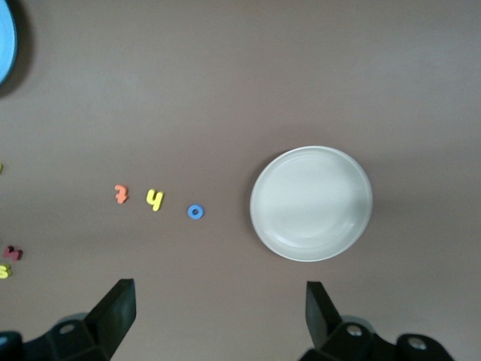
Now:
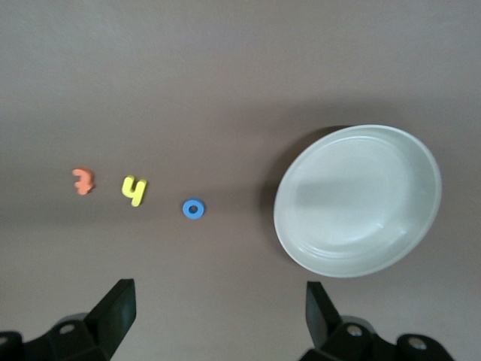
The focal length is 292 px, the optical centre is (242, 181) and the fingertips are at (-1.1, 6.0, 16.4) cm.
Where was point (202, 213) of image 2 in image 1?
[202, 214]
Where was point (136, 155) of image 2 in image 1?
[156, 174]
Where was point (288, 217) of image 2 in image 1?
[263, 216]
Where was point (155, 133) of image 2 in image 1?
[169, 159]
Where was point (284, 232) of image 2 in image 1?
[261, 228]
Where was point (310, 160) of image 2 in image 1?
[274, 173]
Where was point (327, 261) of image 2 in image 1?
[297, 250]
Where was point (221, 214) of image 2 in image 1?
[215, 215]
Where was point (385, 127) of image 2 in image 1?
[324, 147]
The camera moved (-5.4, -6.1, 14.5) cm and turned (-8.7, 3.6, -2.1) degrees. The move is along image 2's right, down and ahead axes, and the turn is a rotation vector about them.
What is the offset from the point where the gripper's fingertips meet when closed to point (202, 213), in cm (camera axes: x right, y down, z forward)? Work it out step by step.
In image 1: (202, 214)
Lens distortion: small
With the camera's turn undone = (202, 214) rotated by (8.7, -3.6, 2.1) degrees = (183, 168)
Disparity in y = 168 - 213 = -45 px
Pixels from centre = 168 - 181 = -13 px
Depth = (focal length × move down - pixels from centre × move ahead) / disparity = (292 × (-6.1) - (-13) × 14.5) / (-45) = (-1781.2 - (-188.5)) / (-45) = -1592.7 / (-45) = 35.4 cm
Right of the camera = (x - centre x) × depth / focal length = (202 - 242) × 35.4 / 292 = -4.8 cm
Down from the camera = (y - centre y) × depth / focal length = (213 - 181) × 35.4 / 292 = 3.9 cm
From the fingertips = (right, down, depth) - fingertips = (-4.8, 3.9, 35.4) - (-1.1, 6.0, 16.4) = (-3.7, -2.1, 19.0) cm
Between the fingers? no
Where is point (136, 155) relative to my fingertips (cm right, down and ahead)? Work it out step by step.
In image 1: (156, 174)
Lens distortion: small
With the camera's turn undone = (156, 174) rotated by (8.7, -3.6, 2.1) degrees = (135, 125)
Disparity in y = 125 - 155 = -30 px
Pixels from centre = 125 - 181 = -56 px
Depth = (focal length × move down - pixels from centre × move ahead) / disparity = (292 × (-6.1) - (-56) × 14.5) / (-30) = (-1781.2 - (-812)) / (-30) = -969.2 / (-30) = 32.3 cm
Right of the camera = (x - centre x) × depth / focal length = (136 - 242) × 32.3 / 292 = -11.7 cm
Down from the camera = (y - centre y) × depth / focal length = (155 - 181) × 32.3 / 292 = -2.9 cm
From the fingertips = (right, down, depth) - fingertips = (-11.7, -2.9, 32.3) - (-1.1, 6.0, 16.4) = (-10.6, -8.9, 15.9) cm
Between the fingers? no
